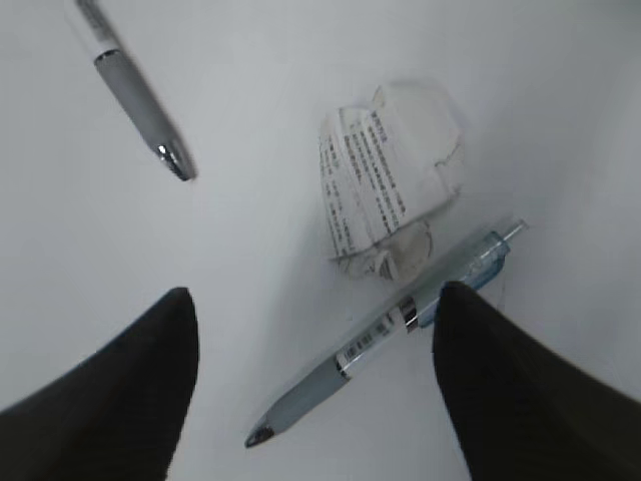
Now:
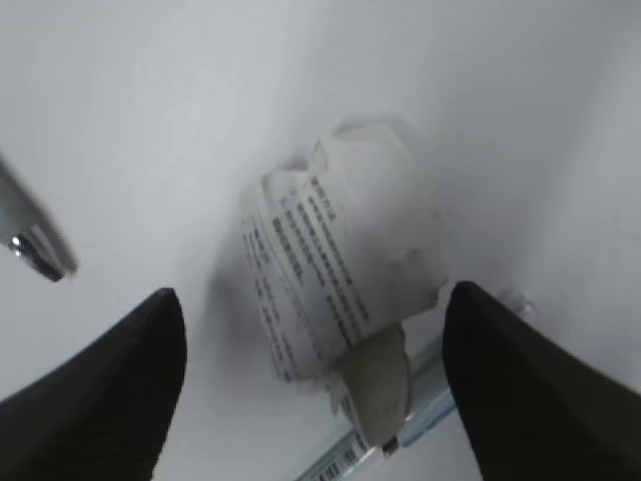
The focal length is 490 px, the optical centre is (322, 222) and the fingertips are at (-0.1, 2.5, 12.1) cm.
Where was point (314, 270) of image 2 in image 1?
[369, 178]
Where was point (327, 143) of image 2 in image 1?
[384, 88]
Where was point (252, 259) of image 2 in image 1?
[325, 168]
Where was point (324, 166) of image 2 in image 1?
[381, 104]
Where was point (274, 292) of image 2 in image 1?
[340, 189]
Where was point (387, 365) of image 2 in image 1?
[416, 239]
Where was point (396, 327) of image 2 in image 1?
[423, 221]
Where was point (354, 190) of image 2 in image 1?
[401, 121]
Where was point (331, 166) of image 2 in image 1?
[386, 103]
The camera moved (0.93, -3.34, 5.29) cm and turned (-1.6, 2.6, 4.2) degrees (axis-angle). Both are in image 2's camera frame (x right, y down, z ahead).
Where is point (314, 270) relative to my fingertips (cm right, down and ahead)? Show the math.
Same point in image 1: (369, 178)
Lens distortion: small
With the camera's turn undone = (369, 178) rotated by (1.6, -2.6, -4.2) degrees = (343, 162)
Disparity in y = 162 - 270 = -108 px
Pixels from centre = 162 - 222 = -60 px
Depth = (focal length × move down - pixels from centre × move ahead) / disparity = (490 × (-3.34) - (-60) × 5.29) / (-108) = (-1636.6 - (-317.4)) / (-108) = -1319.2 / (-108) = 12.2 cm
Right of the camera = (x - centre x) × depth / focal length = (314 - 322) × 12.2 / 490 = -0.2 cm
Down from the camera = (y - centre y) × depth / focal length = (270 - 222) × 12.2 / 490 = 1.2 cm
Offset = (right, down, depth) - fingertips = (-0.2, 1.2, 12.2) - (-0.1, 2.5, 12.1) = (-0.1, -1.3, 0.1) cm
Between the fingers? maybe
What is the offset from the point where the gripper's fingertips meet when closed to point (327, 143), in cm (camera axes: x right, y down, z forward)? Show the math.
Same point in image 1: (384, 88)
Lens distortion: small
With the camera's turn undone = (384, 88) rotated by (1.6, -2.6, -4.2) degrees = (351, 70)
Disparity in y = 70 - 143 = -73 px
Pixels from centre = 70 - 222 = -152 px
Depth = (focal length × move down - pixels from centre × move ahead) / disparity = (490 × (-3.34) - (-152) × 5.29) / (-73) = (-1636.6 - (-804.08)) / (-73) = -832.52 / (-73) = 11.4 cm
Right of the camera = (x - centre x) × depth / focal length = (327 - 322) × 11.4 / 490 = 0.1 cm
Down from the camera = (y - centre y) × depth / focal length = (143 - 222) × 11.4 / 490 = -1.8 cm
Offset = (right, down, depth) - fingertips = (0.1, -1.8, 11.4) - (-0.1, 2.5, 12.1) = (0.2, -4.3, -0.7) cm
Between the fingers? no
